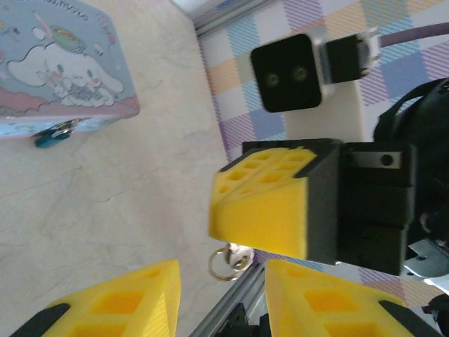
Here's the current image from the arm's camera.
Relative to the pale blue cartoon tin seen at x=64, y=67, the small silvery key seen at x=238, y=253 in camera depth is closer.
Pushing the padlock seen at x=49, y=139 to the small silvery key seen at x=238, y=253 moves it, in depth from the camera, closer
In the image, the sideways direction away from the pale blue cartoon tin seen at x=64, y=67 for the gripper is right.
The horizontal direction the padlock seen at x=49, y=139 must move in the image to reach the small silvery key seen at x=238, y=253 is right.
the on-screen vertical direction for getting the padlock seen at x=49, y=139 to the pale blue cartoon tin seen at x=64, y=67 is up
For the small silvery key seen at x=238, y=253 versus the padlock seen at x=49, y=139 in the camera frame, the vertical direction is down.
